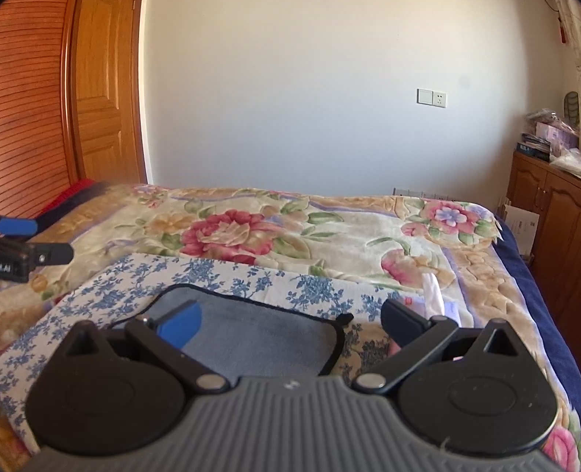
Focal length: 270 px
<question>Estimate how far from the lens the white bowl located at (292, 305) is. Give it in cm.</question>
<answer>I don't see a white bowl.</answer>
<question>Taking 70 cm as the threshold, is the towel located at (253, 334) beyond it from the camera?</question>
<answer>no</answer>
<question>Next: depth of the spot at pixel (135, 143) minus depth of the wooden door located at (103, 91). Give it in cm.</question>
<answer>39.4 cm</answer>
